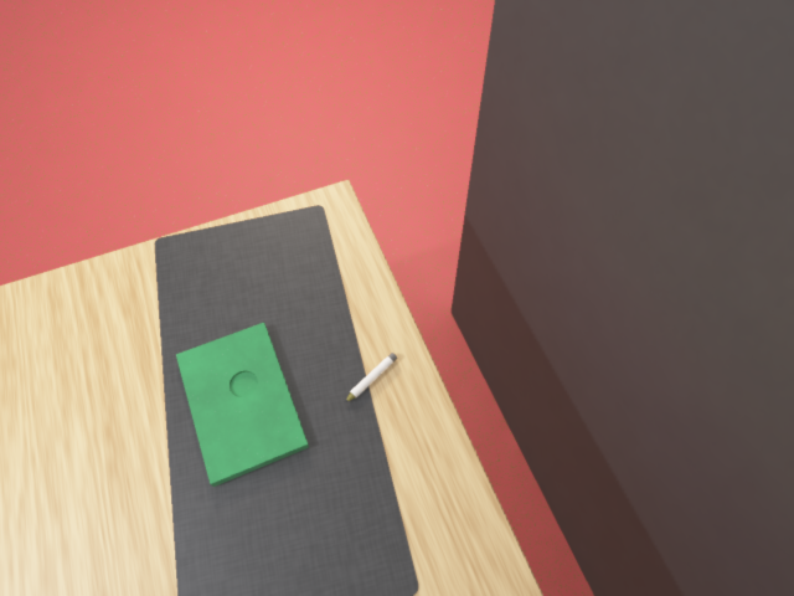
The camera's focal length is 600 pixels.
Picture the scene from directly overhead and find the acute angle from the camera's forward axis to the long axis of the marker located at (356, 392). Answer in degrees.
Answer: roughly 45 deg
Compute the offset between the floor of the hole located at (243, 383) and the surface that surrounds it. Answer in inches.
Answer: roughly 0.2 inches
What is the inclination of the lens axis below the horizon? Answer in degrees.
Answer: roughly 60 deg
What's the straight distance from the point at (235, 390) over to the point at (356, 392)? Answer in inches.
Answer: roughly 6.5 inches
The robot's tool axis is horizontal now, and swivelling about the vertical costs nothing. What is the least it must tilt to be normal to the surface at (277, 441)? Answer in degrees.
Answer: roughly 90 deg
